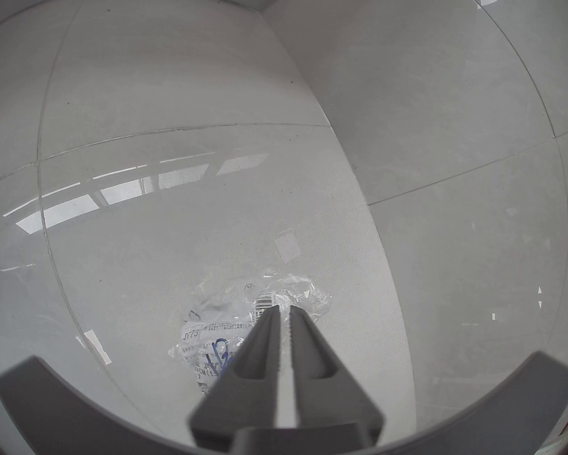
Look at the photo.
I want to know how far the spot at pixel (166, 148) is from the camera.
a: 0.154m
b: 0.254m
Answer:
a
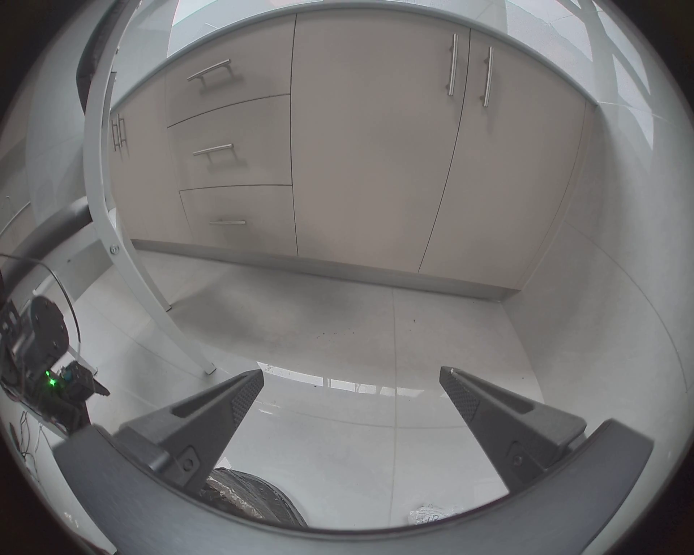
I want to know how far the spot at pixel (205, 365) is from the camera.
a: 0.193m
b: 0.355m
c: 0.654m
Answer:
b
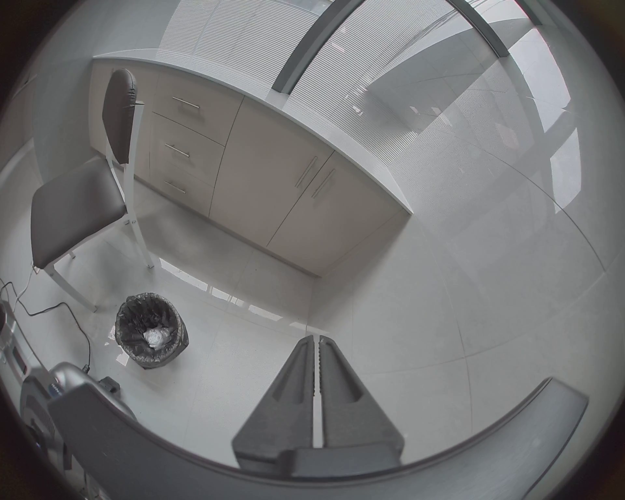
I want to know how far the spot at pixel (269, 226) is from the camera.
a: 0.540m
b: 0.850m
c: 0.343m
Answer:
b
